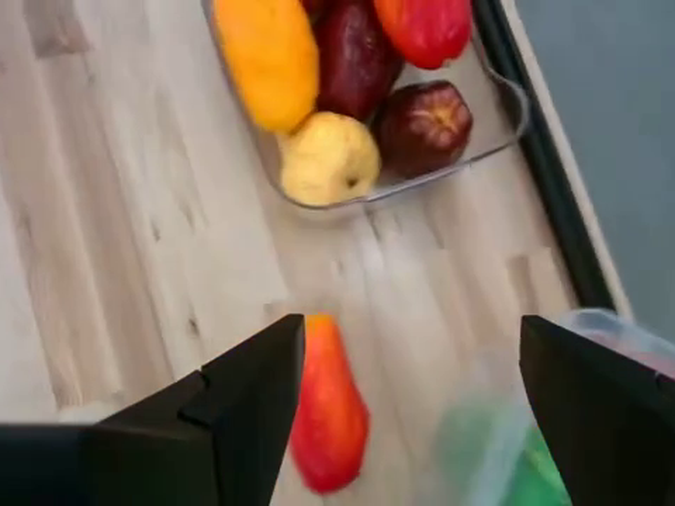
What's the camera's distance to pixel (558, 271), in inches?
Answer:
14.9 in.
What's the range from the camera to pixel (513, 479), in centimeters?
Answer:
31.5 cm.
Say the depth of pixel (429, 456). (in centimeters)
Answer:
34.7 cm.
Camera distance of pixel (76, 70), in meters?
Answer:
0.367 m.
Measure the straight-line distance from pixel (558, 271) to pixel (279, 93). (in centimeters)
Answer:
26.7 cm.
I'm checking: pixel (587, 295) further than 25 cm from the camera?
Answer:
Yes.
